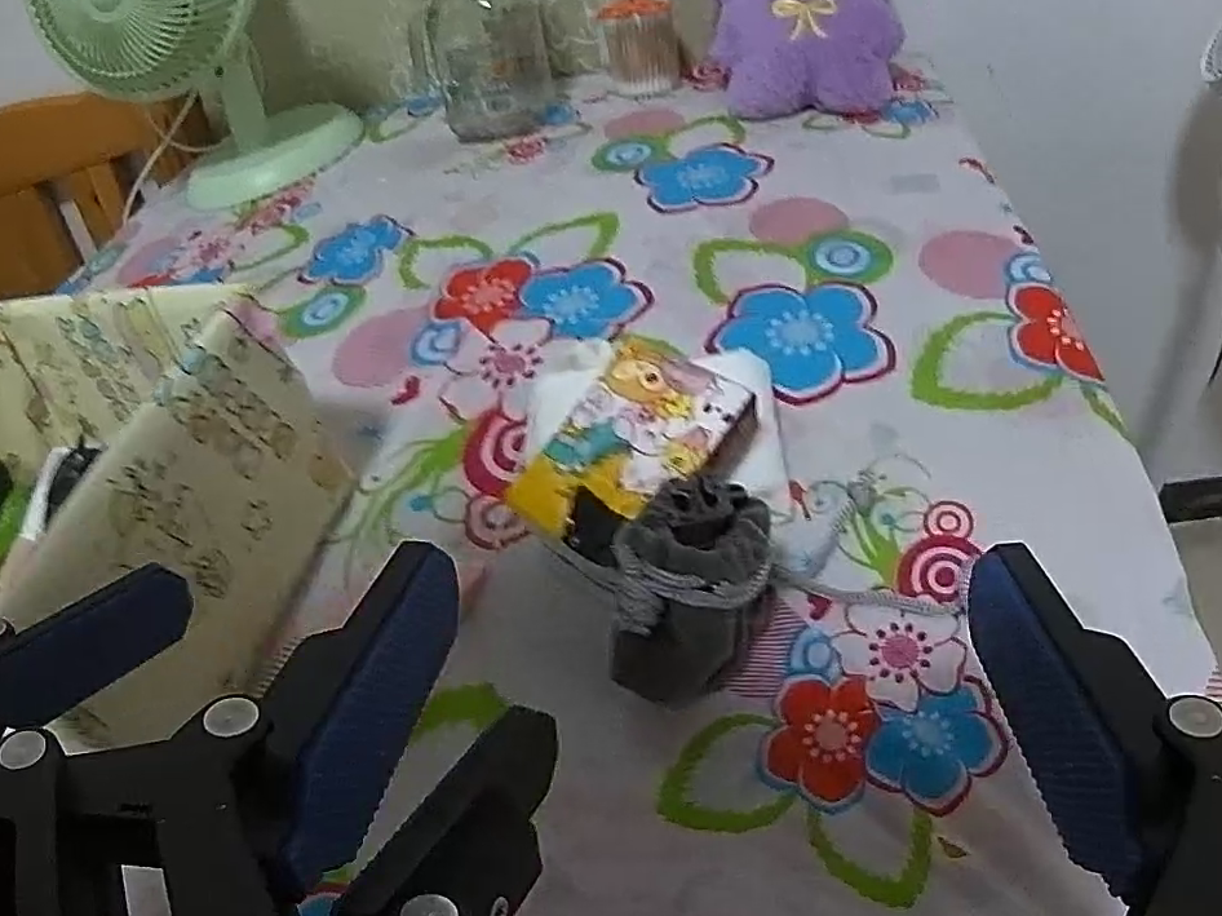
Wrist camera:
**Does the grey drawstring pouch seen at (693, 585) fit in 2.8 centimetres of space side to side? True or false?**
False.

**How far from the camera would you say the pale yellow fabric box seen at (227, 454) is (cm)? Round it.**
Looks like 22 centimetres.

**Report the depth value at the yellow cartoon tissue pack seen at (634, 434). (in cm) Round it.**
Close to 25 centimetres.

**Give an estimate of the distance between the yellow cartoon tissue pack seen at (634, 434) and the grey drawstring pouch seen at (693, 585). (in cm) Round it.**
About 7 centimetres.

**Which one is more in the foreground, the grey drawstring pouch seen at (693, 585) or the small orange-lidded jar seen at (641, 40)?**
the grey drawstring pouch

